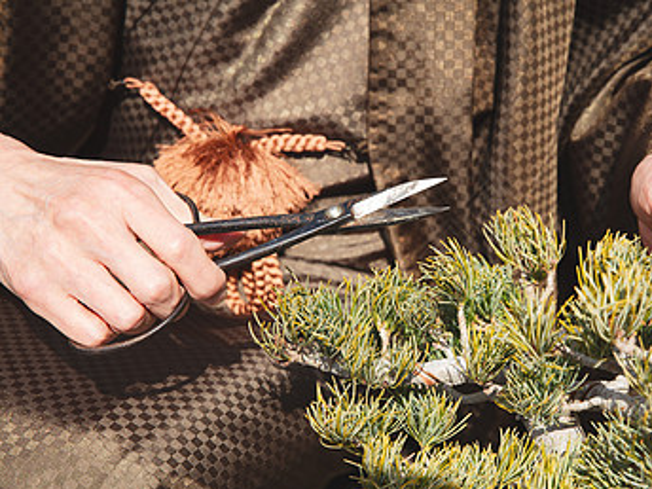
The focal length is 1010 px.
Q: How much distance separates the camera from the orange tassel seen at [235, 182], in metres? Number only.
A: 0.569
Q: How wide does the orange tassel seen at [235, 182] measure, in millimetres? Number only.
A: 89
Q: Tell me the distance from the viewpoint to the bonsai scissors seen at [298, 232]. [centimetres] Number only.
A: 47.1
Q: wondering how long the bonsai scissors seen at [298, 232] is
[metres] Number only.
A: 0.189
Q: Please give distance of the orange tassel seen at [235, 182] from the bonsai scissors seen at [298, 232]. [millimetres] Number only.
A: 113
